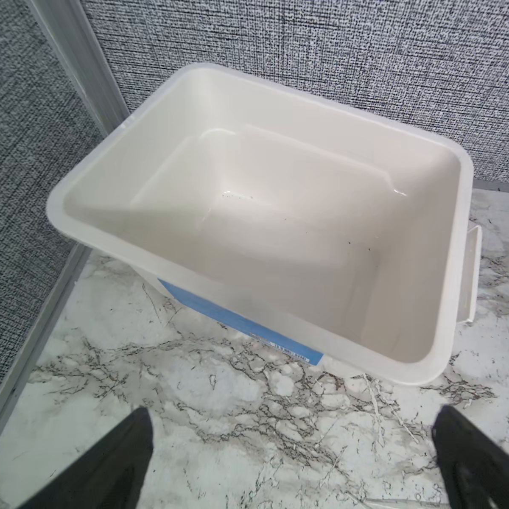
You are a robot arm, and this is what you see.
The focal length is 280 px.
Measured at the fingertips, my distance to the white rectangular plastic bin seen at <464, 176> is 0.27 metres.
